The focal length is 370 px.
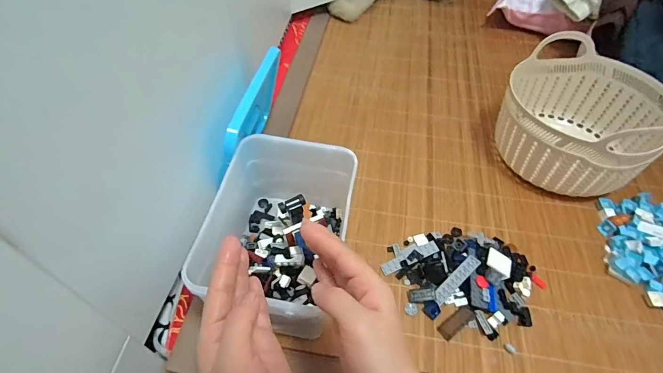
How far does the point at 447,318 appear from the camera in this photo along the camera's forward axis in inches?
17.68

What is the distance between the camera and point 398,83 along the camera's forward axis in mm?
745

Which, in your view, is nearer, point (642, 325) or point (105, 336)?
point (105, 336)

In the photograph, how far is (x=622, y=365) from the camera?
1.373 ft

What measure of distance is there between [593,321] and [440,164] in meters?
0.291

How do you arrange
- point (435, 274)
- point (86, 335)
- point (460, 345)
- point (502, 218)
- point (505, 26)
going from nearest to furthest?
point (86, 335) → point (460, 345) → point (435, 274) → point (502, 218) → point (505, 26)

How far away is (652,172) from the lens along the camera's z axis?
1.966ft

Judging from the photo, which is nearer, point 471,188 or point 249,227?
point 249,227

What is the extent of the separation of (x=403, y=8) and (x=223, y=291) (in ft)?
2.936

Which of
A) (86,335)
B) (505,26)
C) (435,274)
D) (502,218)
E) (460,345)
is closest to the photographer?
(86,335)

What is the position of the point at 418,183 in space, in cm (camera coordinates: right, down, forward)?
(13.7, -0.5, 58.6)

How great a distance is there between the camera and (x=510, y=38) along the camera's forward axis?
2.813 ft

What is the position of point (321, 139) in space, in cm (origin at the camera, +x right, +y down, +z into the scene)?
(-1.8, -8.2, 64.8)

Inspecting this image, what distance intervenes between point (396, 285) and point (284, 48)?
58.6 centimetres

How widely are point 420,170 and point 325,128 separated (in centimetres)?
18.4

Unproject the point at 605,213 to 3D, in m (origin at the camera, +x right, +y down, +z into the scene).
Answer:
(0.398, 0.039, 0.541)

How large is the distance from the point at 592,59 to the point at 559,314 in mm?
418

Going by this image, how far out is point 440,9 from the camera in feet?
3.090

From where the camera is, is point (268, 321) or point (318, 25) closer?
point (268, 321)

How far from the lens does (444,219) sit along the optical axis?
21.46 inches

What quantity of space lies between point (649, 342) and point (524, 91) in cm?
40.4

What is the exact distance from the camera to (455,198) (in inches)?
22.41

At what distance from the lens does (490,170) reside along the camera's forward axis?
609 mm
